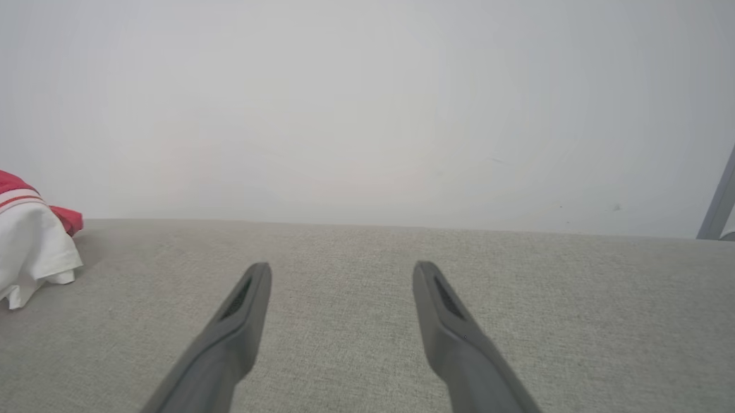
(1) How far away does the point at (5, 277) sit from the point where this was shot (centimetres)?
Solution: 27.0
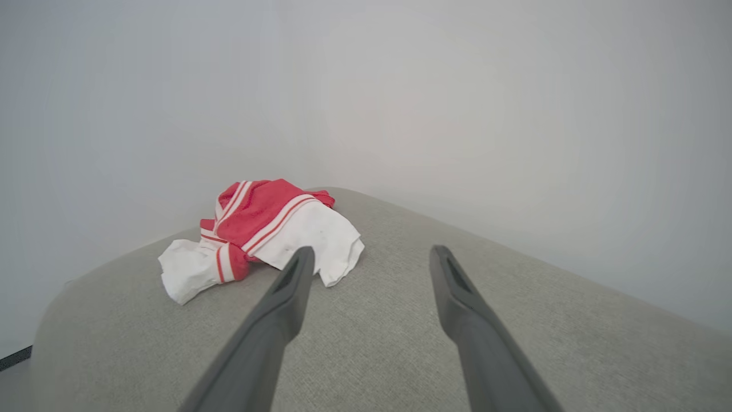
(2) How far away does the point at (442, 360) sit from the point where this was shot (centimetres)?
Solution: 22.8
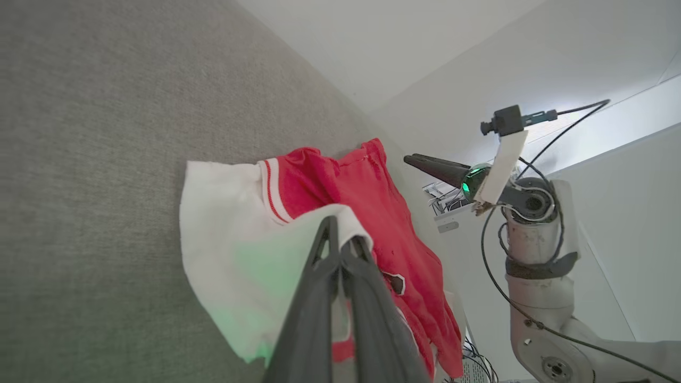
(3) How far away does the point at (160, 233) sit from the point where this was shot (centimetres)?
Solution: 12.4
